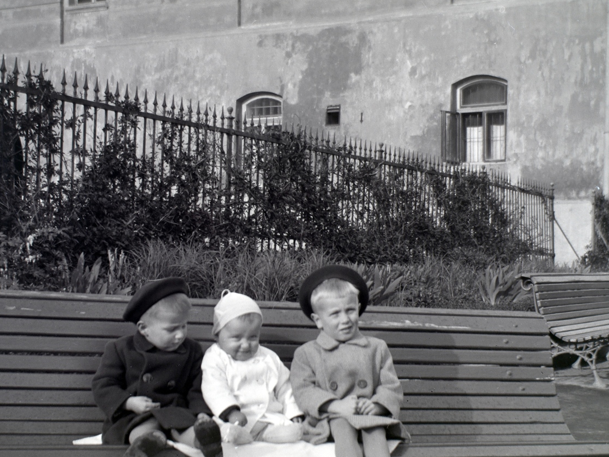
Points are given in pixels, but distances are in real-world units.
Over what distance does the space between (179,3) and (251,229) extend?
12361mm

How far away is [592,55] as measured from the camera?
56.0ft

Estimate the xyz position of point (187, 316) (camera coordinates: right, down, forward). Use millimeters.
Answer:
(-485, 363, 3441)

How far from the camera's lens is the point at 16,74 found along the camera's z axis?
23.1 ft

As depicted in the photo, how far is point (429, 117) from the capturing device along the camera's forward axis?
18.3 metres

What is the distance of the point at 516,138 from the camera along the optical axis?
17862mm

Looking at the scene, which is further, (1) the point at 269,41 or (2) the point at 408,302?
(1) the point at 269,41

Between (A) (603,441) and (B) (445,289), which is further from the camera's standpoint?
(B) (445,289)

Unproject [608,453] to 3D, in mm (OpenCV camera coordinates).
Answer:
(1265, 937, 3478)

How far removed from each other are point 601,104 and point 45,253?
520 inches

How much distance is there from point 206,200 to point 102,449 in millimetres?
6069

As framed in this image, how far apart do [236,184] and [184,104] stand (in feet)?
39.7

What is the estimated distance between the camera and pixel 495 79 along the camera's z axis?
18137 mm

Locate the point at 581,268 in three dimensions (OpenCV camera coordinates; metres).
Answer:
(4.30, 0.62, 12.99)

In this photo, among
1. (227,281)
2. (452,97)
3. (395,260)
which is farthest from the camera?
(452,97)

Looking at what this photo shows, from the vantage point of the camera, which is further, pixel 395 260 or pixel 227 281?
pixel 395 260

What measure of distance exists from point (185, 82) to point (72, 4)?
151 inches

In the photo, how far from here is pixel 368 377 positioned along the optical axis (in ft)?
11.5

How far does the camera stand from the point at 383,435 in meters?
3.26

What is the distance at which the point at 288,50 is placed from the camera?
19304mm

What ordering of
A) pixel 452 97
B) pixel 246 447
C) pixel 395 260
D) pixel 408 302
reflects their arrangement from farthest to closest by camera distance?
pixel 452 97 > pixel 395 260 > pixel 408 302 > pixel 246 447

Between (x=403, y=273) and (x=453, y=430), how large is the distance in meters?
5.82

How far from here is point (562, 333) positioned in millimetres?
7820
